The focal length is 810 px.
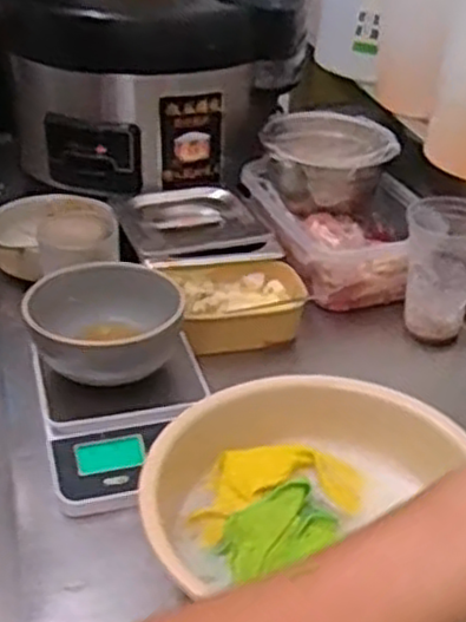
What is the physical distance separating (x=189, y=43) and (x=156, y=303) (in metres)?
0.490

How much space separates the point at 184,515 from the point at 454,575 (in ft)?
1.240

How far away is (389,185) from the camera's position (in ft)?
3.648

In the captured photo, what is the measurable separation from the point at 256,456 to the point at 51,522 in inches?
7.59

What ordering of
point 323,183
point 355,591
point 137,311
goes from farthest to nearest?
point 323,183 > point 137,311 > point 355,591

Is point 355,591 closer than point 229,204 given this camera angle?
Yes

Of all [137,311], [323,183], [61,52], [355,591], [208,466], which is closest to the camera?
[355,591]

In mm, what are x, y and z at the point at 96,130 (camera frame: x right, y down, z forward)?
(-180, -232, 1125)

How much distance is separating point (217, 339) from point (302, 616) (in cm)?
62.5

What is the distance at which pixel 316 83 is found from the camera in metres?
1.731

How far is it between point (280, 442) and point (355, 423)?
0.072 m

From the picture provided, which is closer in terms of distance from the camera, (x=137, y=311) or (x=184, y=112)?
(x=137, y=311)

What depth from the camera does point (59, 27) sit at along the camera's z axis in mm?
1235

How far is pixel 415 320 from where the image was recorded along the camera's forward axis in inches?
37.17

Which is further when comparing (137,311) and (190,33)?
(190,33)

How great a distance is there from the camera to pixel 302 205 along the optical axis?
1.110 metres

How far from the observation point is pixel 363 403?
734 mm

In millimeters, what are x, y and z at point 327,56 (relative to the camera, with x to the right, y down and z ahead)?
(138, -363, 1252)

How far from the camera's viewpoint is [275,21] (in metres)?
1.175

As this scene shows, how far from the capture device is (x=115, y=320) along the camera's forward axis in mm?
824

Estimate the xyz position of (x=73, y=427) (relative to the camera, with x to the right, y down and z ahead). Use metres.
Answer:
(-0.144, 0.107, 0.733)

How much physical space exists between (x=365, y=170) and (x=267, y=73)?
7.90 inches

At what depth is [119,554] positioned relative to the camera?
2.124 ft
